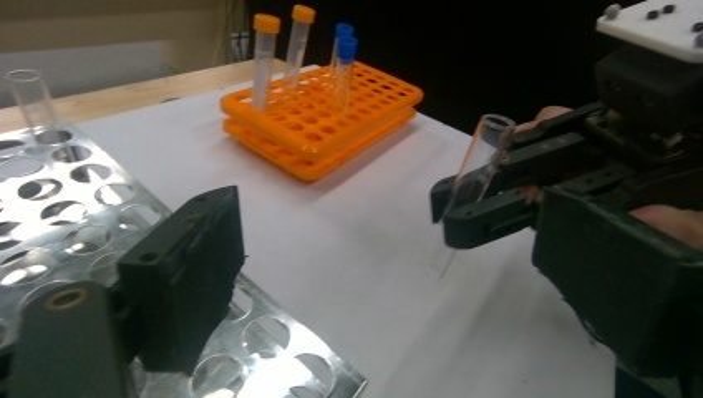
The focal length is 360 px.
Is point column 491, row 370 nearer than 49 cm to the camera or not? yes
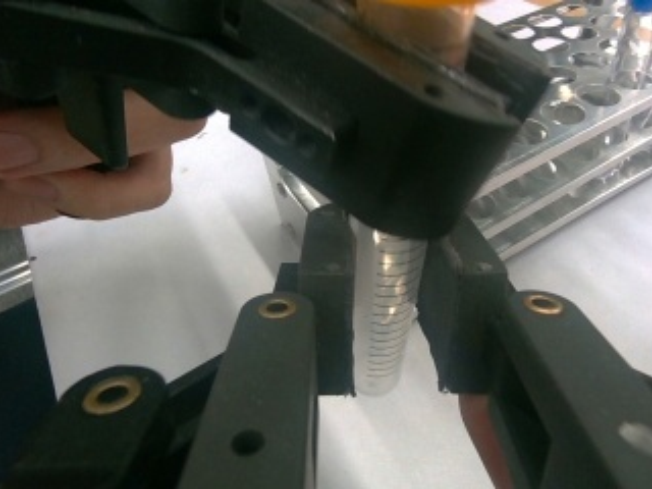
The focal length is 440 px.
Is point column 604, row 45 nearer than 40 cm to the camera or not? yes
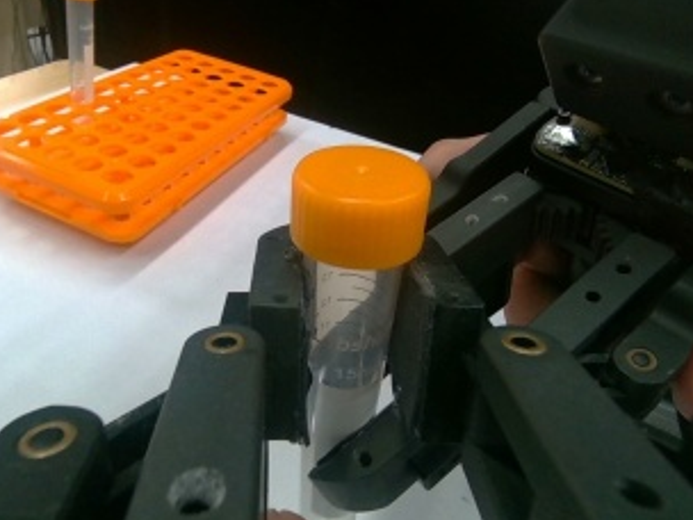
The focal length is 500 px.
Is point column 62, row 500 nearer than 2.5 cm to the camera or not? no
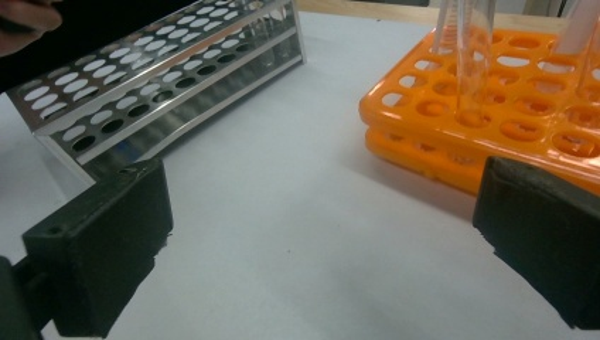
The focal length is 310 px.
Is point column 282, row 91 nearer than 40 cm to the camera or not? yes
